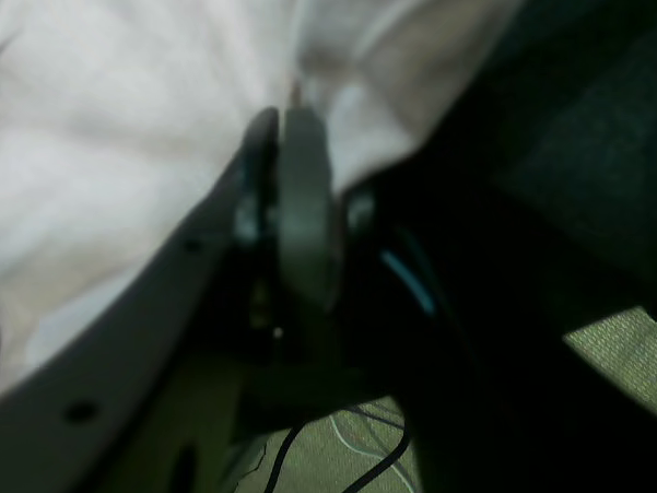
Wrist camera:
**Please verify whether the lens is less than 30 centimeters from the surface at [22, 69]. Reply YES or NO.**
YES

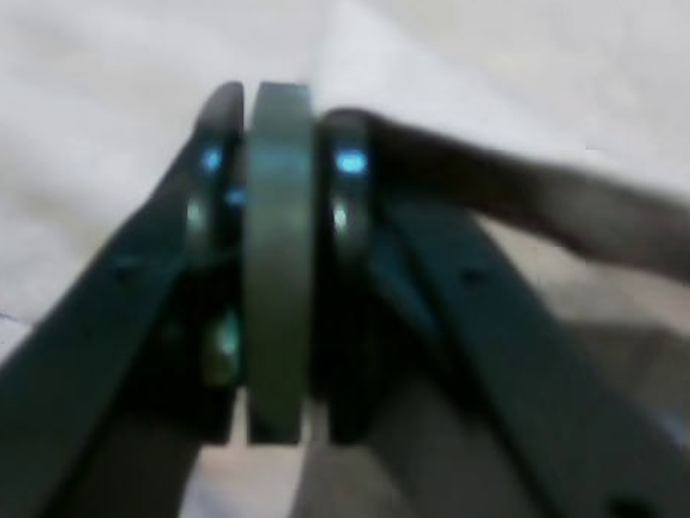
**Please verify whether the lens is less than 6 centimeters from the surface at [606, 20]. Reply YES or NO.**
NO

